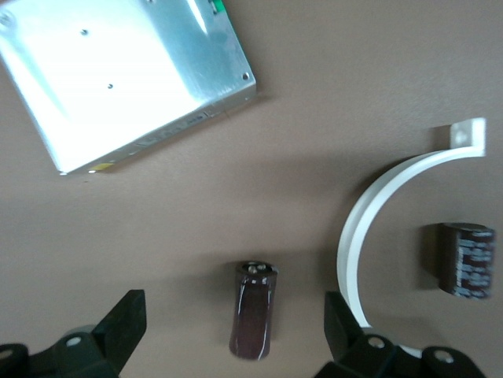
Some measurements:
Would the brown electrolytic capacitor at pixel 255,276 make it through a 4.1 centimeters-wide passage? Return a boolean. True
